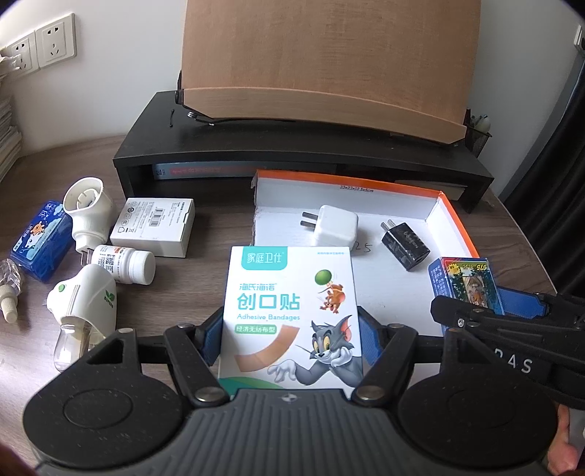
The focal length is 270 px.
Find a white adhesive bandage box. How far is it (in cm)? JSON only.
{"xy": [291, 315], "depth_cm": 12.8}
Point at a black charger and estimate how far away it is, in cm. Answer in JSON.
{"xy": [404, 249], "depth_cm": 26.3}
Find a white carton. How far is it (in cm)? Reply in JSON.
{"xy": [154, 225], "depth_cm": 23.0}
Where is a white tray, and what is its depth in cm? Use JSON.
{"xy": [453, 220], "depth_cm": 27.3}
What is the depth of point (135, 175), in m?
0.248
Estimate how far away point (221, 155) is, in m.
0.238
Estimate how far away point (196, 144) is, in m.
0.238
